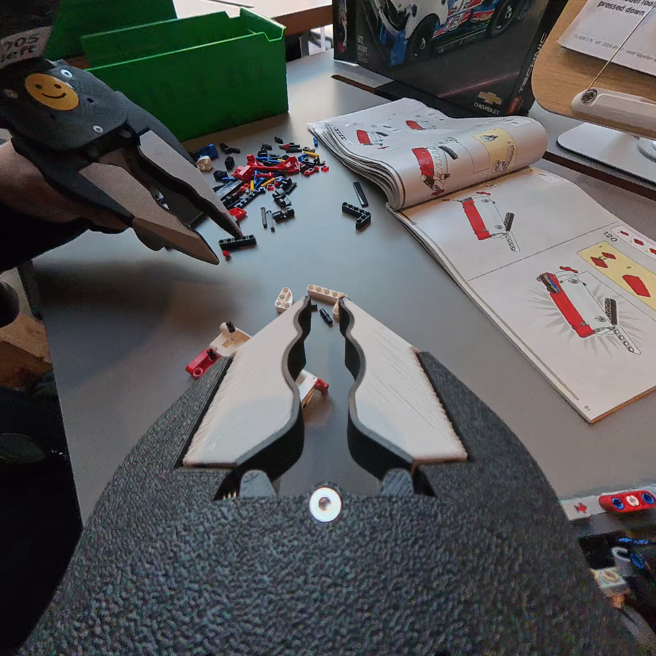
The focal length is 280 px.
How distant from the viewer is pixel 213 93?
1.366 feet

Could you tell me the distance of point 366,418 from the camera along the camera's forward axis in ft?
0.240

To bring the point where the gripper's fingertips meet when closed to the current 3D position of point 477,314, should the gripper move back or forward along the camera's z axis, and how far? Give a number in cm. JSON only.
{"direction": "forward", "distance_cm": 8.2}

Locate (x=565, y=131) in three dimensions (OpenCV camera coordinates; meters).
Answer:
(0.332, -0.274, 0.384)

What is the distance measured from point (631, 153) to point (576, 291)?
10.68 inches

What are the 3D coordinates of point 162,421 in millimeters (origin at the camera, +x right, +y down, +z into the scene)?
(-43, 24, 72)

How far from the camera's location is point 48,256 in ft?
1.026

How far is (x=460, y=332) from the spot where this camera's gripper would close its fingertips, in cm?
13.2

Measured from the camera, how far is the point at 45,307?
269mm

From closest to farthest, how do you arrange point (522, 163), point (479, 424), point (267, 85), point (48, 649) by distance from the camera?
1. point (48, 649)
2. point (479, 424)
3. point (522, 163)
4. point (267, 85)

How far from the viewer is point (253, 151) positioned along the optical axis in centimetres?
41.7

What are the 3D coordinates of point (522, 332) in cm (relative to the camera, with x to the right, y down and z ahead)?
(15.5, 0.4, 22.0)

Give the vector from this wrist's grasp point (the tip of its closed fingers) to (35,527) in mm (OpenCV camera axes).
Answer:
(-173, 132, 11)

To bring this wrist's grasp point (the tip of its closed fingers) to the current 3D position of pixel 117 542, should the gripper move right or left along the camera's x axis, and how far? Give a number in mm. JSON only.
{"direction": "left", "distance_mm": 37}

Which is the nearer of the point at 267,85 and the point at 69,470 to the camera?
the point at 69,470

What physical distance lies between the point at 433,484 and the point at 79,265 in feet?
1.290

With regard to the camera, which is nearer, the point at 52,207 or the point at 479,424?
the point at 479,424

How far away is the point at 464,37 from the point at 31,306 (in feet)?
5.044

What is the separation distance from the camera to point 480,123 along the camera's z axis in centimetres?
34.7

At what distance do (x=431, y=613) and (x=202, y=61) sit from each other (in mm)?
567

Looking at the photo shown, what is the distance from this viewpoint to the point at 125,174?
20.2cm

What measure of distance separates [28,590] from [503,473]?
0.800 feet

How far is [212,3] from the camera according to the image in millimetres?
730

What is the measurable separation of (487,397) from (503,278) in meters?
0.118

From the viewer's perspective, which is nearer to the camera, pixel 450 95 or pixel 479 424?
pixel 479 424

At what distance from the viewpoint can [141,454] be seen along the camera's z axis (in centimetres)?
6.4

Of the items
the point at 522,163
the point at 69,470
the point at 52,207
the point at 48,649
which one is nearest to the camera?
the point at 48,649
